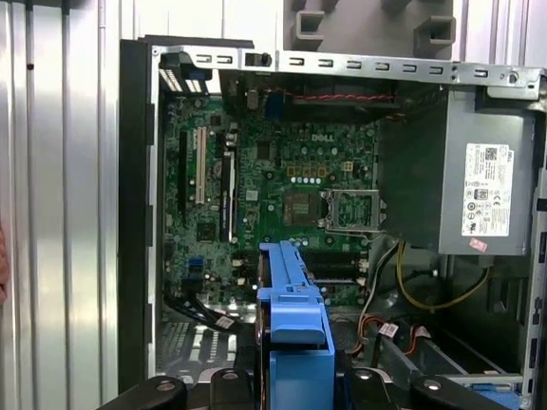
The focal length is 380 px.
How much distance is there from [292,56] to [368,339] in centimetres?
32.3

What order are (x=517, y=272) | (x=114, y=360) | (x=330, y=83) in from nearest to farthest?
(x=330, y=83)
(x=517, y=272)
(x=114, y=360)

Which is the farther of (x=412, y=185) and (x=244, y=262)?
(x=244, y=262)

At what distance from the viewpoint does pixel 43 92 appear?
1.406ft

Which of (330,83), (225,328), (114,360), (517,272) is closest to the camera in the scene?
(330,83)

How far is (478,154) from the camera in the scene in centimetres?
31.7

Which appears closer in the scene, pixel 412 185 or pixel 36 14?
pixel 412 185

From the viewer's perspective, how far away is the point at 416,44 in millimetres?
452

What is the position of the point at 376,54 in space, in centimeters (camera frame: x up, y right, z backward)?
(18.2, 12.4, -45.5)

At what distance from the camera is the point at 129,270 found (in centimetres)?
27.8

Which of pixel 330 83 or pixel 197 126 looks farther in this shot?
pixel 197 126

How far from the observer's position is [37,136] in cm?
43.1

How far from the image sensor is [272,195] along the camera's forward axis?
1.455 ft

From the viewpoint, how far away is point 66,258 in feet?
1.456

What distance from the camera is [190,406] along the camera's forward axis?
0.107m

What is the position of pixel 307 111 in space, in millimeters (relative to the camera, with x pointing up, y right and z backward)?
(81, 29, -328)

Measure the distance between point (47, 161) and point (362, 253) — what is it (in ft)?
1.274

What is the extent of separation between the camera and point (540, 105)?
1.015ft

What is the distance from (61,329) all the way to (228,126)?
318 mm

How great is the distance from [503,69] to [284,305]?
28.4 cm

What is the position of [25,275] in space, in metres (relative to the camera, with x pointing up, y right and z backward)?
(-0.084, -0.297, -0.440)

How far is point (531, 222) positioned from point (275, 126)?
0.881ft

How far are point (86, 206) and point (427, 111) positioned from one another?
15.17 inches
